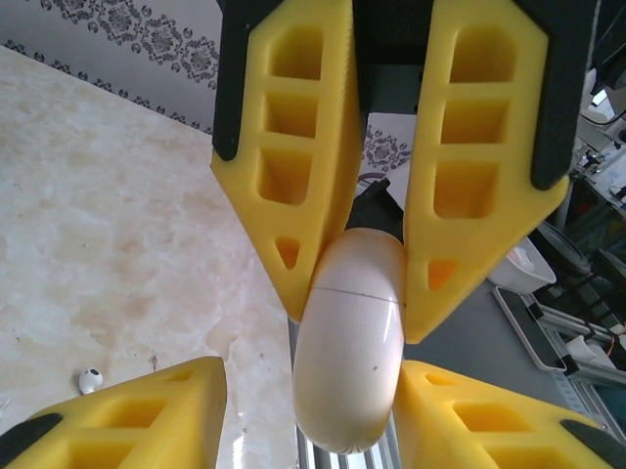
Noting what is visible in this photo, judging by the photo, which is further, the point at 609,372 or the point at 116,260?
the point at 609,372

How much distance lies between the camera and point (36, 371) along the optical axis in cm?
26.4

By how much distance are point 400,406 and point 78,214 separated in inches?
14.98

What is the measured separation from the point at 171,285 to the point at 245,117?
1.061 feet

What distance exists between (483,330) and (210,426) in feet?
2.06

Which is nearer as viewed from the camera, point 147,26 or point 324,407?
point 324,407

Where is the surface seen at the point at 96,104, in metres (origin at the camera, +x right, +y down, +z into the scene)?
(-0.276, -0.176, 0.501)

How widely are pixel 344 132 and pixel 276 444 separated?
0.31 meters

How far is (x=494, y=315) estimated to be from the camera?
674mm

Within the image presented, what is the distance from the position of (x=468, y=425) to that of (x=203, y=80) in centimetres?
64.0

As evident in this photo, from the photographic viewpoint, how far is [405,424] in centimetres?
7.7

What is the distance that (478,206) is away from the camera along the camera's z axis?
0.239 feet

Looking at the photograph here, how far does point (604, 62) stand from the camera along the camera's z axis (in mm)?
311

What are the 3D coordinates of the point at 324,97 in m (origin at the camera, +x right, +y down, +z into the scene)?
(0.003, -0.027, 0.074)

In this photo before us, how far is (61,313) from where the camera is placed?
29.8cm

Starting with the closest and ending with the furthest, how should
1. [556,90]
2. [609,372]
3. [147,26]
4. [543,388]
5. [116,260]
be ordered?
[556,90] → [116,260] → [147,26] → [543,388] → [609,372]

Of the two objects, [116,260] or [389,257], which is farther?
[116,260]

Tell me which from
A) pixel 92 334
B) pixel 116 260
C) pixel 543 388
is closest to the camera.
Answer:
pixel 92 334

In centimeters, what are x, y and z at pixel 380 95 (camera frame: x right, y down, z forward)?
(1.9, -3.6, 9.7)

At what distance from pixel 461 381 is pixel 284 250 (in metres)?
0.04

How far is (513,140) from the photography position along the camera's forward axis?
66mm

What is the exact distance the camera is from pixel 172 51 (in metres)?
0.58

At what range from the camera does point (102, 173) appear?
0.42 metres
